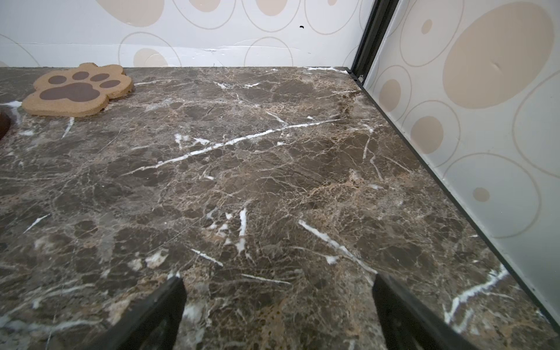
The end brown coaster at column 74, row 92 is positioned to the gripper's left.
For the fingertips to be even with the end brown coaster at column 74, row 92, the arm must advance 22.2 cm.
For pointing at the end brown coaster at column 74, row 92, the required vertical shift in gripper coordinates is up.
